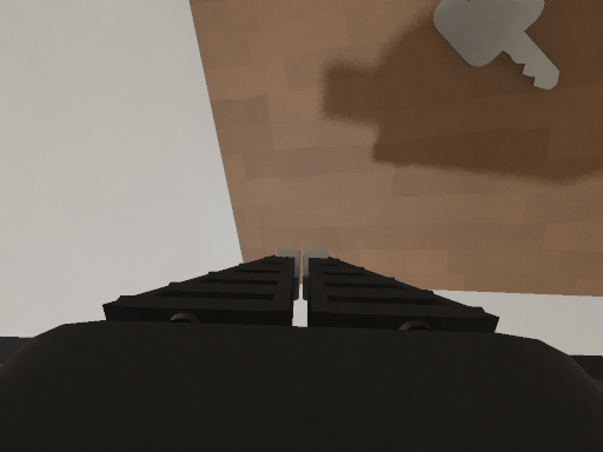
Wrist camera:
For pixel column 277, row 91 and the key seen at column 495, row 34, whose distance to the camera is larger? pixel column 277, row 91
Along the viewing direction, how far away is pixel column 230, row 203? around 17.6 centimeters
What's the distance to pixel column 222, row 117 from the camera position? around 15.6 centimeters
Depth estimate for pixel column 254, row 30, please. around 13.8 centimeters
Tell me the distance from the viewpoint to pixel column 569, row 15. around 10.9 centimeters
